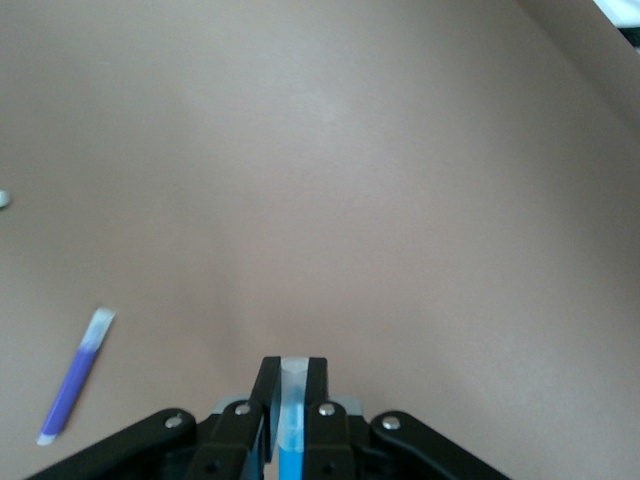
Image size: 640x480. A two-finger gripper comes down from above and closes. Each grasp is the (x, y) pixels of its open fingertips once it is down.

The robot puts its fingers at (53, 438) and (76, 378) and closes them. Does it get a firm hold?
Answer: No

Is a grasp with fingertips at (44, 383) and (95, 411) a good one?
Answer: Yes

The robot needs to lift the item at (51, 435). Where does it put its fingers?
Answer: [[61, 369], [94, 388]]

